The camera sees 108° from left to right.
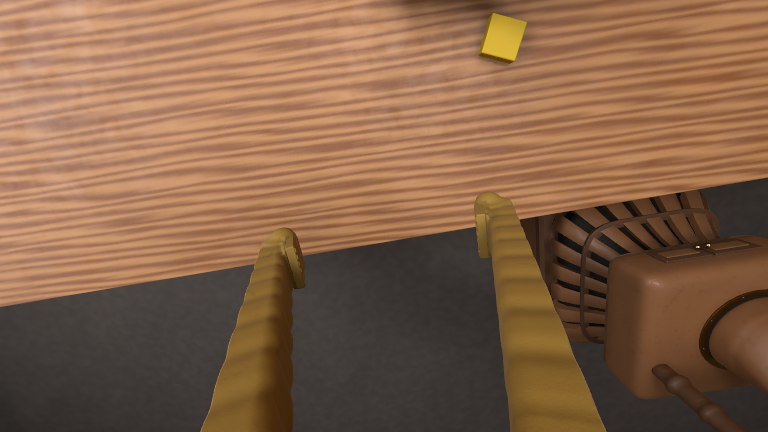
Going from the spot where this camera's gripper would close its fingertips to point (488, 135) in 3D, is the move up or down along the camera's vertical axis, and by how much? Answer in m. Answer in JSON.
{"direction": "up", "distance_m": 0.141}

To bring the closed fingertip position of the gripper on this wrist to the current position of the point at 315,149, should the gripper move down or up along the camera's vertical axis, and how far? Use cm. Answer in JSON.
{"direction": "up", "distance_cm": 12.0}

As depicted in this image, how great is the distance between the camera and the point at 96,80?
16.62 inches

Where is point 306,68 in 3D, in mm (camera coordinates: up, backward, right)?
(217, -418, -114)

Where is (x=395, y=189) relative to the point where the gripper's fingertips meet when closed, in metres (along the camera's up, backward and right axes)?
(0.058, -0.237, 0.017)

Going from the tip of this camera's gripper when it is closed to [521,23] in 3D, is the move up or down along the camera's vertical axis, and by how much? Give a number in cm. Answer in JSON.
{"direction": "up", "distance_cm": 27.6}

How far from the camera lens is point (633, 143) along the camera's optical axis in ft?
1.477

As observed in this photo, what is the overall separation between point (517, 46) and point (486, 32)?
0.047 metres

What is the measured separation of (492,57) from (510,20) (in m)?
0.047

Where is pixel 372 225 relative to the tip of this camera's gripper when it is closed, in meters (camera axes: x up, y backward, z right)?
(-0.002, -0.255, -0.022)

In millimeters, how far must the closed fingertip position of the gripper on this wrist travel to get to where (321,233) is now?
282

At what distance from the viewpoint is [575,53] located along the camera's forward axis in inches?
16.28

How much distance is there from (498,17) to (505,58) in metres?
0.052

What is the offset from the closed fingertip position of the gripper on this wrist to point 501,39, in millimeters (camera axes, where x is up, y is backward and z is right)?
(258, -159, 160)

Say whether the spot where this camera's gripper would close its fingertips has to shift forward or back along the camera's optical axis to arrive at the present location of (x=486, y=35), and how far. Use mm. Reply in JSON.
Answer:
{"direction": "forward", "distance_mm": 159}

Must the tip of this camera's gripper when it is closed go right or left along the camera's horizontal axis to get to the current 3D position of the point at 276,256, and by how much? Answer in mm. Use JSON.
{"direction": "left", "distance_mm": 73}

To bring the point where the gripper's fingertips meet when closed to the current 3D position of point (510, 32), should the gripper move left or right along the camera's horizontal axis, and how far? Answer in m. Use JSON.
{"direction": "right", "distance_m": 0.172}

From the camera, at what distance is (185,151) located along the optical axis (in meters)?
0.452

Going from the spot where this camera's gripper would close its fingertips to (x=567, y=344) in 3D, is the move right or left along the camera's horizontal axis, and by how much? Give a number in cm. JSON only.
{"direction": "right", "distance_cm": 4.8}

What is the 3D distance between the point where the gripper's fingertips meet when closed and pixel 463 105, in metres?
0.296
